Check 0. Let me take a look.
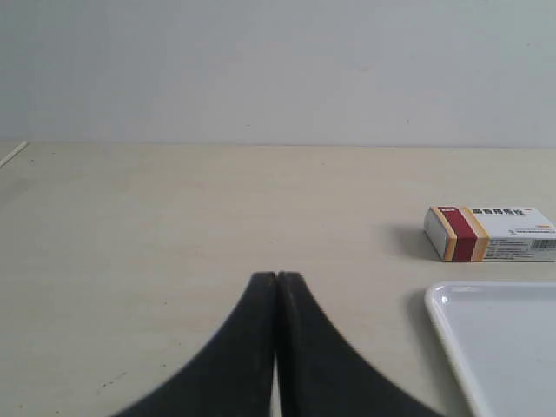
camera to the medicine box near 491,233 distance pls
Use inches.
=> 16.9
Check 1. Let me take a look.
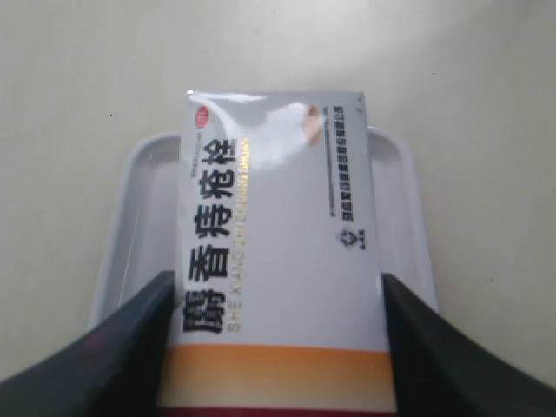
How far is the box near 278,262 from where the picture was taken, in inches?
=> 4.0
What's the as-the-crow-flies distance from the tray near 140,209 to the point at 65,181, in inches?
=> 2.5
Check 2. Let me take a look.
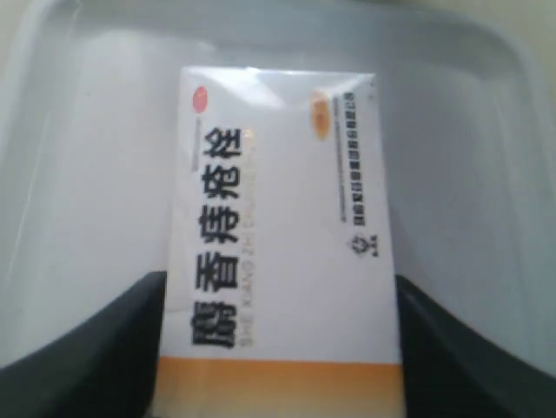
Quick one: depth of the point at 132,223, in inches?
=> 5.3
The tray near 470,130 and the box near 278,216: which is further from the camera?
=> tray
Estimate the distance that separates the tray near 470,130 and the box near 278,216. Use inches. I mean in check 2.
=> 3.9
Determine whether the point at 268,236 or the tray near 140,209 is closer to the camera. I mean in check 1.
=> point at 268,236
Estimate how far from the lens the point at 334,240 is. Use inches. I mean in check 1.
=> 4.1
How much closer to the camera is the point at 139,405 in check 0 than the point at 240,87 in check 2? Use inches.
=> 1.9
